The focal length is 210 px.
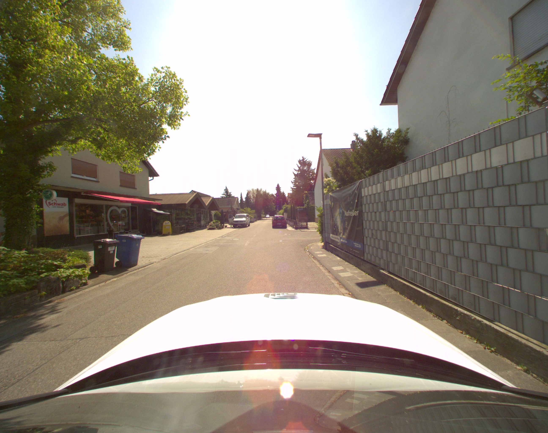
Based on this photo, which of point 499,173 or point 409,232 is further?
point 409,232

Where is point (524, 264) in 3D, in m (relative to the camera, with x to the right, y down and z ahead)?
(2.29, 0.45, 1.90)

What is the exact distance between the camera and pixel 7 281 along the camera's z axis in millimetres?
3800

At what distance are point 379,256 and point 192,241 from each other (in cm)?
1287

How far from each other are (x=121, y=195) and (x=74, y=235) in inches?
174

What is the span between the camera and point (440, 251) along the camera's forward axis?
112 inches

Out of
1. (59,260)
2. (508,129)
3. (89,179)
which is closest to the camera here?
(508,129)

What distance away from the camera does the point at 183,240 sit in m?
15.7

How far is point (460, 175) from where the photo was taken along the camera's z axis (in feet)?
8.23

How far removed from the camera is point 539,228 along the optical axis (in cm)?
178

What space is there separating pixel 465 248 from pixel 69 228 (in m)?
18.8

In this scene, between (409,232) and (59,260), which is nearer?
(409,232)

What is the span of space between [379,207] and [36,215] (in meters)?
10.9

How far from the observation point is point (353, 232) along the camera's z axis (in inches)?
239

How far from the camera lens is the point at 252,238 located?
565 inches

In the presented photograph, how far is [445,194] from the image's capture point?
2.72 m

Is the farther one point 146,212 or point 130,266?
point 146,212

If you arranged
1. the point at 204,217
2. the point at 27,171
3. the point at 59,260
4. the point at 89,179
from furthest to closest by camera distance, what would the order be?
the point at 204,217
the point at 89,179
the point at 27,171
the point at 59,260

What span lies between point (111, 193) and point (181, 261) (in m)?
12.3

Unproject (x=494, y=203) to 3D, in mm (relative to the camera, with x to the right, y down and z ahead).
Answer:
(2256, -127, 2136)

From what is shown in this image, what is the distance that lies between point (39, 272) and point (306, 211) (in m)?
34.1

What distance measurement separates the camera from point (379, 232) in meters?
4.50

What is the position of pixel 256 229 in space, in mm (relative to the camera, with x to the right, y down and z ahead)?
(-2466, 1594, 23656)
